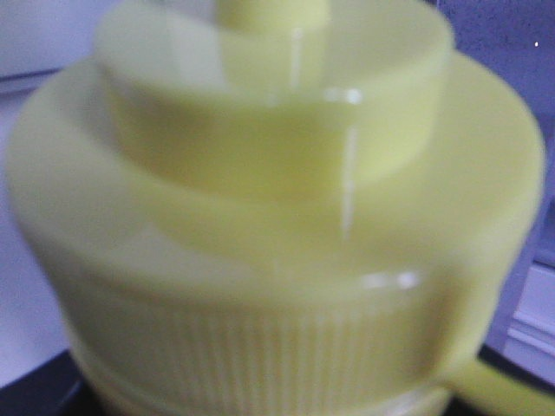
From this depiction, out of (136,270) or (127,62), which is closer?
(136,270)

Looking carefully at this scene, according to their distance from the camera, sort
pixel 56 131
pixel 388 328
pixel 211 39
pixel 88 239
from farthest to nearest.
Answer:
pixel 211 39 → pixel 56 131 → pixel 88 239 → pixel 388 328

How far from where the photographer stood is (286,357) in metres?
0.078

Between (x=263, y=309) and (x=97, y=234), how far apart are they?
1.52 inches

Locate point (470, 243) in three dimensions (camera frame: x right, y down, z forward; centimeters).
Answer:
(7.6, 1.7, 16.6)

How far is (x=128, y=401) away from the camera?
0.064 meters

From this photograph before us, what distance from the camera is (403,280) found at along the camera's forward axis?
0.265 feet

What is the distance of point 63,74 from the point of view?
135 millimetres

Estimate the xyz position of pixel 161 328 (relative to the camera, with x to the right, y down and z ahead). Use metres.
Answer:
(-0.016, 0.018, 0.060)

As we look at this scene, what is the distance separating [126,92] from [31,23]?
0.063 m

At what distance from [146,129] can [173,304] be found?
0.075 meters

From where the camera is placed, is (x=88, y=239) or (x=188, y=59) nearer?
(x=88, y=239)

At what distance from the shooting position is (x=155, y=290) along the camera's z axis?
65 millimetres

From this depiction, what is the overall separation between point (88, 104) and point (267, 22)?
0.252 ft

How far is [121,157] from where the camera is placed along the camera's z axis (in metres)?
0.118

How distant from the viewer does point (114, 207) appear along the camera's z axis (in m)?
0.097

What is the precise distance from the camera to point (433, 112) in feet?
0.642

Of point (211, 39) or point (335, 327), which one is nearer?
point (335, 327)

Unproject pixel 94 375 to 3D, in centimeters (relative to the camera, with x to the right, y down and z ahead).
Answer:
(-2.5, 2.5, 6.0)

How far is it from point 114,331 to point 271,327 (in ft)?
0.119

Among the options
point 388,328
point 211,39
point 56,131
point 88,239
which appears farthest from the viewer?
point 211,39

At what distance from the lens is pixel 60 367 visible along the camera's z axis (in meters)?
0.063

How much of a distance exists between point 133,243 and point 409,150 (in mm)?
123
